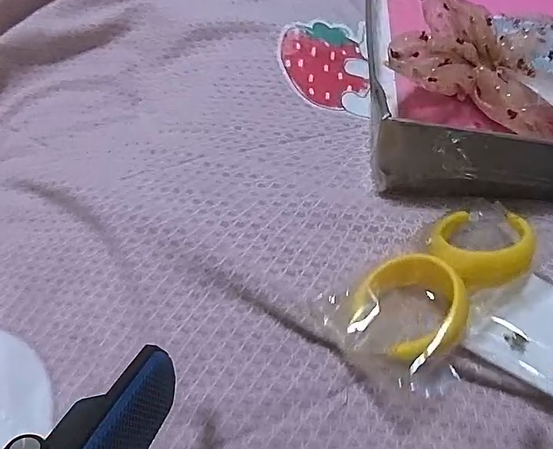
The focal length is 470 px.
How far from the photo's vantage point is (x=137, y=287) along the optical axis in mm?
172

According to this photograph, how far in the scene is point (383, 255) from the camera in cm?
17.2

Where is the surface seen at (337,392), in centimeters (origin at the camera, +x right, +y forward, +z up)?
(1.8, 14.4, -5.4)

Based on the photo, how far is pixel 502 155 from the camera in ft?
0.533

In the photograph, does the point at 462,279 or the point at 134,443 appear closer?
the point at 134,443

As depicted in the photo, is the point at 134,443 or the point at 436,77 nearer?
the point at 134,443

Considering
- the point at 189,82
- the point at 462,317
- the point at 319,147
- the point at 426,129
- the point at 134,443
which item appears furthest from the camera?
the point at 189,82

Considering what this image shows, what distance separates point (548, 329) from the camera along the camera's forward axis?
0.140m

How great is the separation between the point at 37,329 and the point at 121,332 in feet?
0.127

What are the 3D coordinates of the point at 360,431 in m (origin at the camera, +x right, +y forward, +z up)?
(0.025, 0.137, -0.065)

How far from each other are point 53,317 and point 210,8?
0.199 meters

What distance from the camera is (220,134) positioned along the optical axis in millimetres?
216

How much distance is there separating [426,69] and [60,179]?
17.7 cm

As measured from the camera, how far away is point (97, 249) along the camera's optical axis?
183mm

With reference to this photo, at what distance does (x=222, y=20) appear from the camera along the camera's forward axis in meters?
0.259

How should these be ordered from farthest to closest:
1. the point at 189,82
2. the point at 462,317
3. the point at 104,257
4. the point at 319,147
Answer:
the point at 189,82 → the point at 319,147 → the point at 104,257 → the point at 462,317

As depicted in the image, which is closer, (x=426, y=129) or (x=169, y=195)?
(x=426, y=129)

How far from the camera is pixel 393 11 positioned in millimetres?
274

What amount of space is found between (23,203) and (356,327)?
162 millimetres

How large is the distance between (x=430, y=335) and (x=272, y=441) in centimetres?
6.0

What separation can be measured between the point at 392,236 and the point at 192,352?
85mm

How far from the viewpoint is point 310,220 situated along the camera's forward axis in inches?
7.22

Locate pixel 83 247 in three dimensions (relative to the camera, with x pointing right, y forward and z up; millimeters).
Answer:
(-80, 185, -9)
